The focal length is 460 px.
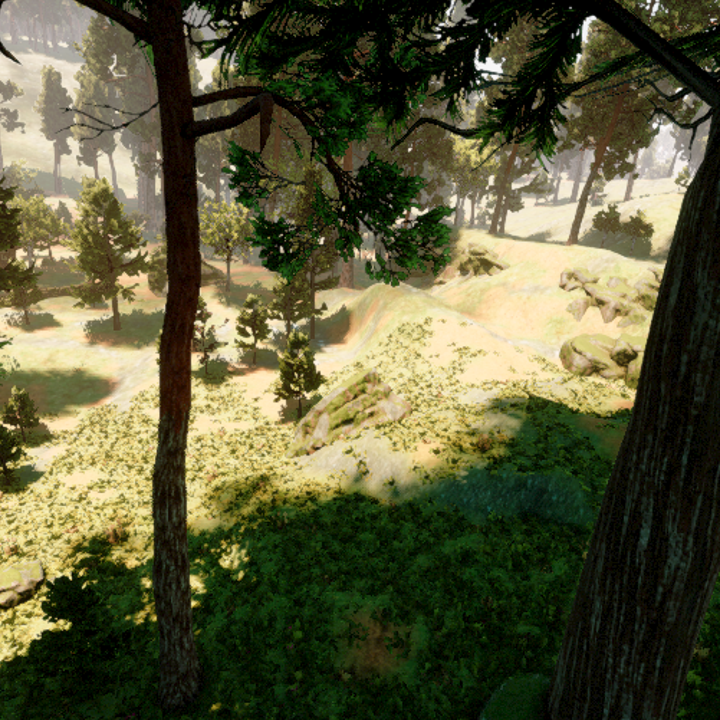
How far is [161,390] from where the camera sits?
8.87 m

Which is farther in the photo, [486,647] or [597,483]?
[597,483]

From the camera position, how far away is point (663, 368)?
589 cm

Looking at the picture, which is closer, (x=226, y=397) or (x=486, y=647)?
(x=486, y=647)

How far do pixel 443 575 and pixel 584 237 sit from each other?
6135cm

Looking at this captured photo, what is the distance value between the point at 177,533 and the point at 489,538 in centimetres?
999

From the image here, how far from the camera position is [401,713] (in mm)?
10299

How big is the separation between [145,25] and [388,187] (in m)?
4.58

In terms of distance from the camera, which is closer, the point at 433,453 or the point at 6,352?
the point at 433,453

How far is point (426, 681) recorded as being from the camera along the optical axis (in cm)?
1093

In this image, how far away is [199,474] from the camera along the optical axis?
2268 centimetres

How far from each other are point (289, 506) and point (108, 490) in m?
9.45

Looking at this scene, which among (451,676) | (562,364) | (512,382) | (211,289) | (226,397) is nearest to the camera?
(451,676)

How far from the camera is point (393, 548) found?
1589cm

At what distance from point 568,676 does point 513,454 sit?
1085 centimetres

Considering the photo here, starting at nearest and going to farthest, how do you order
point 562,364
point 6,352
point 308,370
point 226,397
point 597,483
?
1. point 597,483
2. point 308,370
3. point 226,397
4. point 562,364
5. point 6,352

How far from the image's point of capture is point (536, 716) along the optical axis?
890 centimetres

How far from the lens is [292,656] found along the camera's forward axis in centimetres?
1184

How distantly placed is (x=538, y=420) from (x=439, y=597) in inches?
373

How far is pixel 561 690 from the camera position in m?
8.23

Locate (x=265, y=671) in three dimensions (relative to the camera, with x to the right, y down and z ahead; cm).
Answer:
(-231, 765, 1169)

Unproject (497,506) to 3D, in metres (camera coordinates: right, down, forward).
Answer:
(4.93, 5.18, 16.34)

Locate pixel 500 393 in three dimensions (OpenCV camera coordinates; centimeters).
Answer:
(791, 180, 2548)
